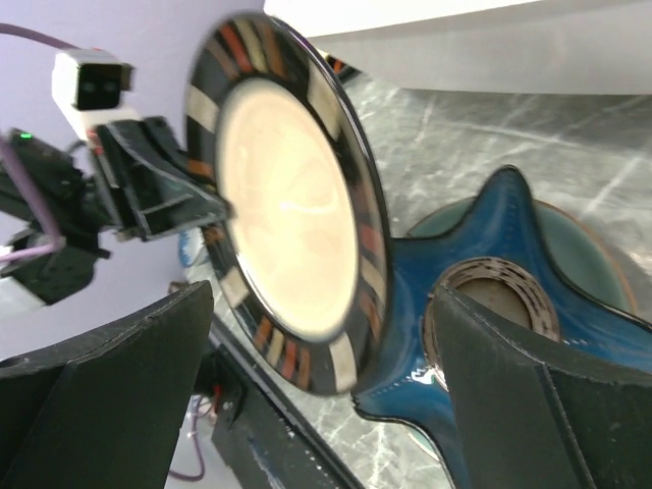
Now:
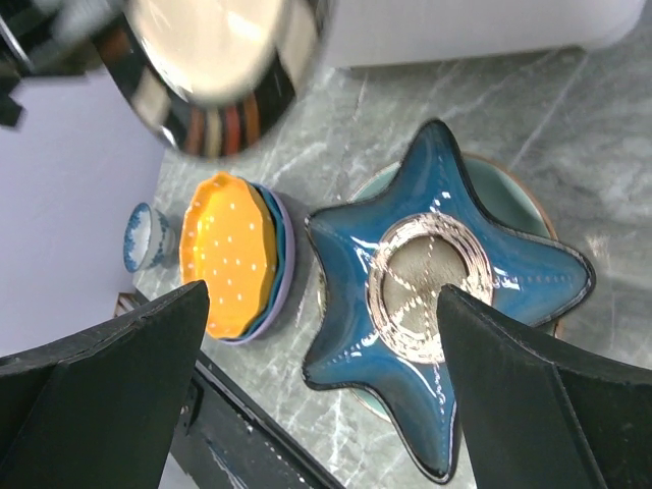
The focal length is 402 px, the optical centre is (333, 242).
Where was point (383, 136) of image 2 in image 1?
[447, 162]
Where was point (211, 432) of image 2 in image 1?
[253, 431]
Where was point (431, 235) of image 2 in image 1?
[494, 280]
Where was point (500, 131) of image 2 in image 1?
[576, 174]
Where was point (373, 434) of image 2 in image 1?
[416, 463]
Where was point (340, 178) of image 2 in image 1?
[398, 200]
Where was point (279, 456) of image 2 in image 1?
[319, 467]
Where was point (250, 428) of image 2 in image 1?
[291, 434]
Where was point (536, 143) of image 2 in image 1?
[615, 191]
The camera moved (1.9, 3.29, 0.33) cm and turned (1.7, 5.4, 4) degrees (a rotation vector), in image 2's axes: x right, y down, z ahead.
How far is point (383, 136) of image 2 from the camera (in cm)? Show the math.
In image 1: (447, 162)
Lens distortion: small
With the camera's turn undone = (447, 162) rotated by (-1.7, -5.4, -4) degrees = (401, 170)
Parallax in y = 170 - 136 = 34 px
Pixels from centre = 170 - 242 = -72 px
Depth = (focal length * move down - pixels from centre * move ahead) / parallax = (402 * 3.29 - (-72) * 0.33) / 34 = (1322.58 - (-23.76)) / 34 = 1346.34 / 34 = 39.6 cm
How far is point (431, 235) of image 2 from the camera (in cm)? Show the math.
In image 1: (494, 280)
Lens distortion: small
With the camera's turn undone = (494, 280) rotated by (-1.7, -5.4, -4) degrees = (454, 281)
Parallax in y = 281 - 235 = 46 px
Pixels from centre = 281 - 242 = 39 px
Depth = (focal length * move down - pixels from centre * move ahead) / parallax = (402 * 3.29 - 39 * 0.33) / 46 = (1322.58 - 12.87) / 46 = 1309.71 / 46 = 28.5 cm
